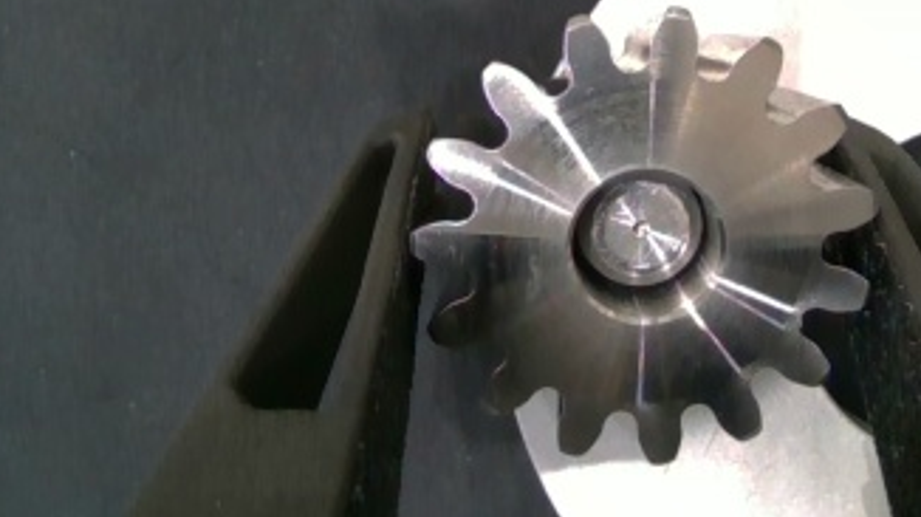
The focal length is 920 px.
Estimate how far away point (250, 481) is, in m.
0.071
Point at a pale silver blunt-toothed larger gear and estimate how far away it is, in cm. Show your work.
Location: (634, 266)
Edges: (499, 65), (761, 366)
Size in pixels = √((761 - 499)² + (366 - 65)²) = 399 px
Actual size ≈ 4.3 cm
Distance from the camera = focal length × actual size / size in pixels = 920 × 4.3 / 399 = 9.9 cm
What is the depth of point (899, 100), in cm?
12.6
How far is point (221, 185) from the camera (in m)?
0.136
